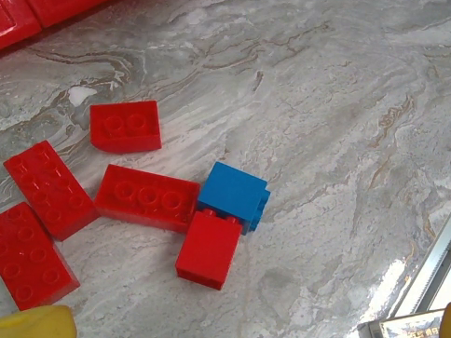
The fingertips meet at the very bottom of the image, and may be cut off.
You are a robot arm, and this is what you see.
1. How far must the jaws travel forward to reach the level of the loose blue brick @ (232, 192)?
0.149 metres.
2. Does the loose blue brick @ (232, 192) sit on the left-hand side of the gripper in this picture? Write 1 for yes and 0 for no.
1
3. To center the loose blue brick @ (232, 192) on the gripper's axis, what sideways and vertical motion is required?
Left 0.015 metres and down 0.036 metres.
